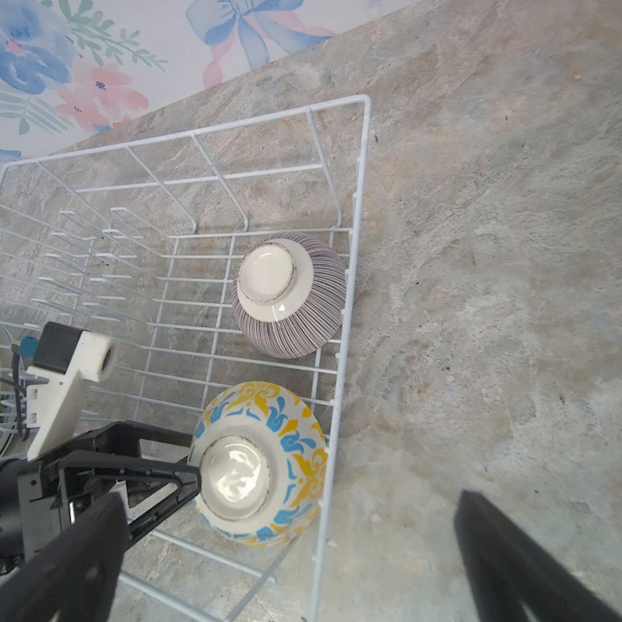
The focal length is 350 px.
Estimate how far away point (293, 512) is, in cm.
23.7
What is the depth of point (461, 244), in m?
0.31
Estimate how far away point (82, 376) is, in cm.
24.2
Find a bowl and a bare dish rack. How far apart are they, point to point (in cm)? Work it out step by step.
Bowl: pixel (257, 451), depth ≈ 23.6 cm
Bare dish rack: pixel (118, 230), depth ≈ 49.5 cm
Gap in the image plane ≈ 29.4 cm
Depth gap = 49.5 - 23.6 = 25.9 cm
Total distance = √(gap in the image plane² + depth gap²) = √(29.4² + 25.9²) = 39.2 cm
